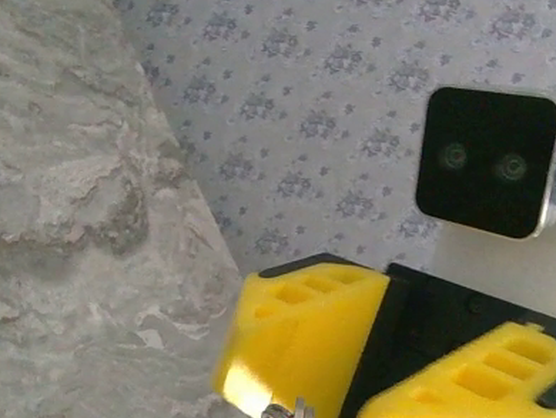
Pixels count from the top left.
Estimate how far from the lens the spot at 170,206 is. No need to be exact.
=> about 26 inches
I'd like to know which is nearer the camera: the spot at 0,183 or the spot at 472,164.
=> the spot at 472,164
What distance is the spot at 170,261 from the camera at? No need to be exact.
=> about 24 inches
